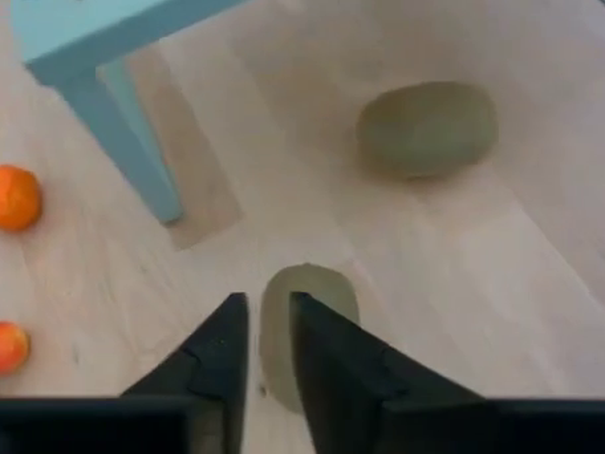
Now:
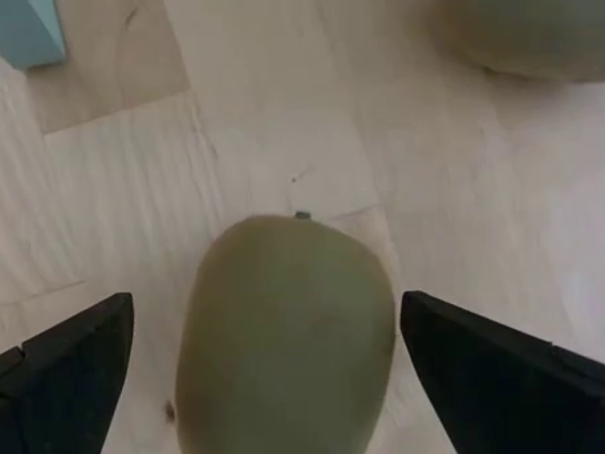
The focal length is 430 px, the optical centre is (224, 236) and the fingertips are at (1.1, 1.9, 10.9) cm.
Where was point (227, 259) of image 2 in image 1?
[274, 289]
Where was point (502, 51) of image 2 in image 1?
[400, 168]
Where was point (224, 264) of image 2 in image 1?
[272, 290]
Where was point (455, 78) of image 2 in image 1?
[385, 187]
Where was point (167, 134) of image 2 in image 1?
[237, 241]
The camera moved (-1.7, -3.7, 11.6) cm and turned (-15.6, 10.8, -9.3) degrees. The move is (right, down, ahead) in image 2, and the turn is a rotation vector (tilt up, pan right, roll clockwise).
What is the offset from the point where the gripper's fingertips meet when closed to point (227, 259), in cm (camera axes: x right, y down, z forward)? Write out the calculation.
In image 1: (274, 289)
Lens distortion: small
Without the rotation = (274, 289) rotated by (15.6, -10.8, 9.3) degrees = (193, 172)
Parallax in y = 172 - 259 = -87 px
Pixels from centre = 172 - 236 = -64 px
Depth = (focal length * move down - pixels from centre * move ahead) / parallax = (430 * (-3.7) - (-64) * 11.6) / (-87) = (-1591 - (-742.4)) / (-87) = -848.6 / (-87) = 9.8 cm
Right of the camera = (x - centre x) * depth / focal length = (227 - 224) * 9.8 / 430 = 0.1 cm
Down from the camera = (y - centre y) * depth / focal length = (259 - 236) * 9.8 / 430 = 0.5 cm
Offset = (right, down, depth) - fingertips = (0.1, 0.5, 9.8) - (1.1, 1.9, 10.9) = (-1.0, -1.4, -1.1) cm
Is that point where the fingertips would close? maybe
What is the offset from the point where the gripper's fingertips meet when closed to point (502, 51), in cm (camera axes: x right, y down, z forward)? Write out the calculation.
In image 1: (400, 168)
Lens distortion: small
Without the rotation = (400, 168) rotated by (15.6, -10.8, 9.3) degrees = (338, 72)
Parallax in x = 338 - 502 = -164 px
Pixels from centre = 338 - 224 = 114 px
Depth = (focal length * move right - pixels from centre * move ahead) / parallax = (430 * (-1.7) - 114 * 11.6) / (-164) = (-731 - 1322.4) / (-164) = -2053.4 / (-164) = 12.5 cm
Right of the camera: about 8.2 cm
Down from the camera: about -5.5 cm
Offset = (right, down, depth) - fingertips = (8.2, -5.5, 12.5) - (1.1, 1.9, 10.9) = (7.1, -7.4, 1.6) cm
Is that point where the fingertips would close? no
